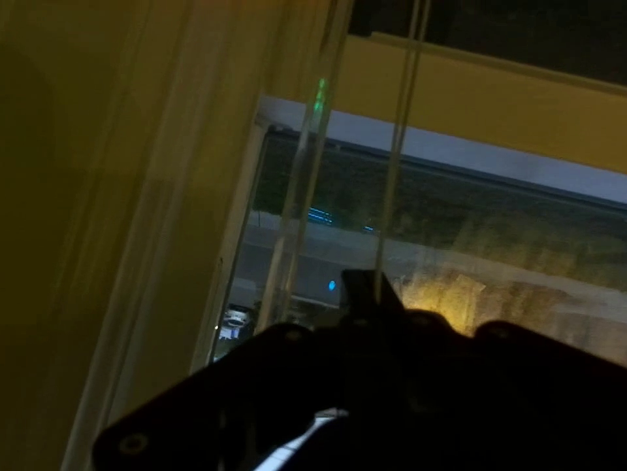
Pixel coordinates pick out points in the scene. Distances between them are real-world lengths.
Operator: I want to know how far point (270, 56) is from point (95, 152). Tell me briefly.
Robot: Estimated: 3.5 inches.
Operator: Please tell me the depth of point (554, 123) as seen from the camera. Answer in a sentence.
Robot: It's about 9.2 inches away.
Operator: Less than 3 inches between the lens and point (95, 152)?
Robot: Nope
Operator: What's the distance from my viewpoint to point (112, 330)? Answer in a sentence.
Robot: I'd estimate 6.4 inches.
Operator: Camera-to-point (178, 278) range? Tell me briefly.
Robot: 7.2 inches or so.
